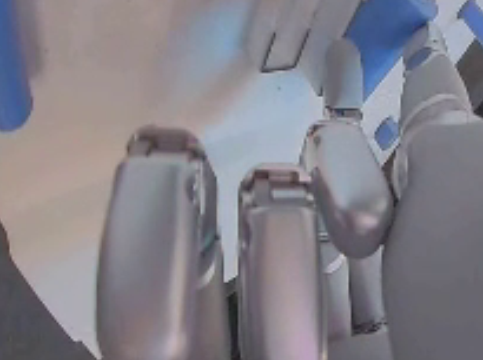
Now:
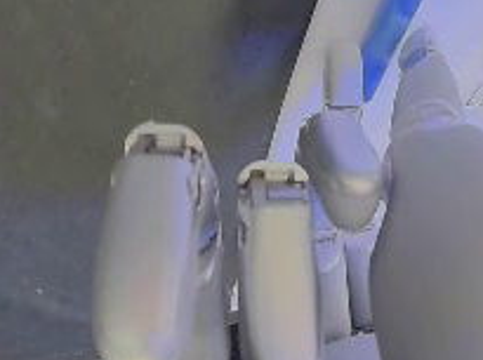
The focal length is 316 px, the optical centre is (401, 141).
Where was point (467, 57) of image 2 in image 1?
[239, 3]
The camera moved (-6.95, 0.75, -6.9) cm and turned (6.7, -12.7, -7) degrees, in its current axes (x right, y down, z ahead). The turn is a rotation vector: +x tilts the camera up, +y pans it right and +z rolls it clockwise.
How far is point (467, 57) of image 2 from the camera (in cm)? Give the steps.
Same point in image 1: (239, 3)
Lens distortion: too large to triangulate
Depth by eye: about 18.4 cm
